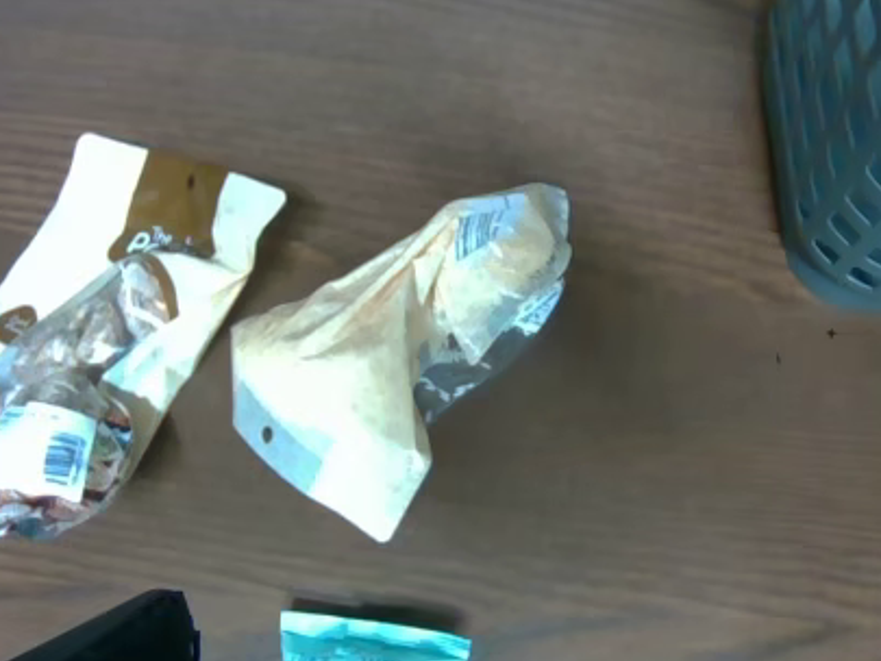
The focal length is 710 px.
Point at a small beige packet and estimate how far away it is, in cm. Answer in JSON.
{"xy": [346, 353], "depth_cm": 31.8}
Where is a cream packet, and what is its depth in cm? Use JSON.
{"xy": [5, 451], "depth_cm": 29.4}
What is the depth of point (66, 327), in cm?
33.3
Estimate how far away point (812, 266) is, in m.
0.39
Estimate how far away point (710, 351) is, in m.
0.40
